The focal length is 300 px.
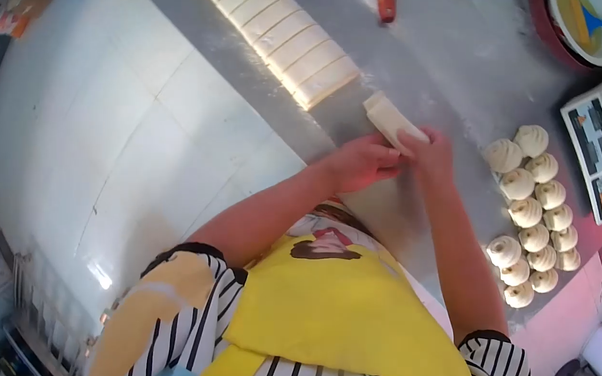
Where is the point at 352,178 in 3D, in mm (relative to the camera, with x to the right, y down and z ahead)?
(75, -14, 430)

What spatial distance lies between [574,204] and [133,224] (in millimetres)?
1908

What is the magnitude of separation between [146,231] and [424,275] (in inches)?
59.81

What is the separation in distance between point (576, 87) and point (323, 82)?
0.572 meters

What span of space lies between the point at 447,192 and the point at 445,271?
0.110 m

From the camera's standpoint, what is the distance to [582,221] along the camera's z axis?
49.6 cm

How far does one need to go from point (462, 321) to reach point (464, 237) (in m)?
0.119

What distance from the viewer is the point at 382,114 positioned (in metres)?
0.445

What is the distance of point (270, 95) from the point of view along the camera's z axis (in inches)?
20.08

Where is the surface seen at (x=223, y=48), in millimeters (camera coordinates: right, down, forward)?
(-155, -261, 501)

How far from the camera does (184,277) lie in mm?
253

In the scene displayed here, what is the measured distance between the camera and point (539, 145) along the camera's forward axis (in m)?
0.415

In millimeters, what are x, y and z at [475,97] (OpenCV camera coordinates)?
(317, -179, 467)

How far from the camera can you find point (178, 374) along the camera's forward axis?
14.5cm

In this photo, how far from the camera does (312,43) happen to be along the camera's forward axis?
0.451m

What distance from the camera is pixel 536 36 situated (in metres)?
0.409

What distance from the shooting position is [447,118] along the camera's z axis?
478 mm
